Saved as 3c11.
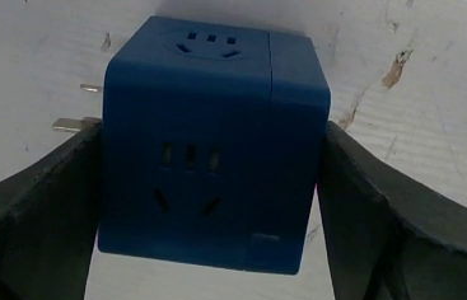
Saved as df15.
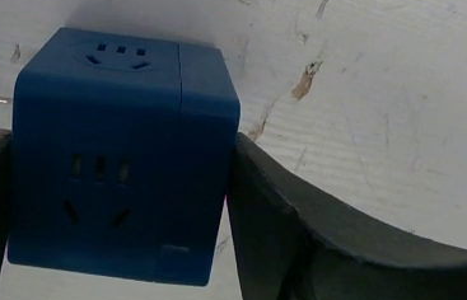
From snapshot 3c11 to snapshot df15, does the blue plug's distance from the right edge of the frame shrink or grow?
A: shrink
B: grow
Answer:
B
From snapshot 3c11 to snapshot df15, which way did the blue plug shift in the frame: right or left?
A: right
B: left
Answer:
B
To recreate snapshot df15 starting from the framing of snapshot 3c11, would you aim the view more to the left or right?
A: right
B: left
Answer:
A
